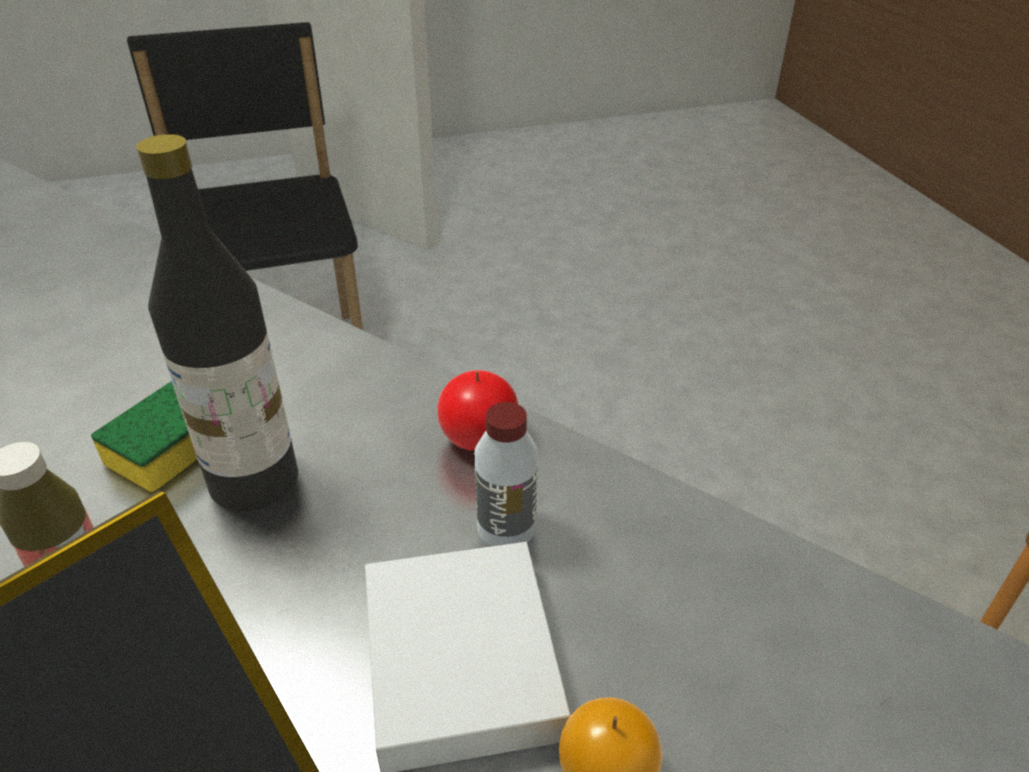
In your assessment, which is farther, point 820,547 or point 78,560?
point 820,547

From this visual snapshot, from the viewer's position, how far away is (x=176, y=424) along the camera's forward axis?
71.2cm

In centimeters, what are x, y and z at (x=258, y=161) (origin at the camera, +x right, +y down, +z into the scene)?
(-105.7, -92.6, 339.4)

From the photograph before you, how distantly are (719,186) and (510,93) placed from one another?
3.344ft

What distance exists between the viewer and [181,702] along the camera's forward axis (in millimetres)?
430

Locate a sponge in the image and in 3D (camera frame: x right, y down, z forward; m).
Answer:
[147,441], at (-0.310, 0.047, 0.695)

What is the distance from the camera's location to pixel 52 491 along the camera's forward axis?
0.530 m

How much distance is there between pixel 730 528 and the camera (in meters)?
0.670

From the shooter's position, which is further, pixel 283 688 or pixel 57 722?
pixel 283 688

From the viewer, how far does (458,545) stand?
65.5 centimetres

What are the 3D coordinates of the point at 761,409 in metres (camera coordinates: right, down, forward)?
(0.659, 0.063, 2.189)

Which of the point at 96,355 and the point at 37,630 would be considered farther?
the point at 96,355

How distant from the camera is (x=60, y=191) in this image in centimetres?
113.9

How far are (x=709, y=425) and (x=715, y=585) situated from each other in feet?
5.095

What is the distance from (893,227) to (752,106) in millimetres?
1216

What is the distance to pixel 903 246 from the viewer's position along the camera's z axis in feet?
9.423

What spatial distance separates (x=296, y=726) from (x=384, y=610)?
0.299 feet

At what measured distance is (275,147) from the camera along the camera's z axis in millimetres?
3417
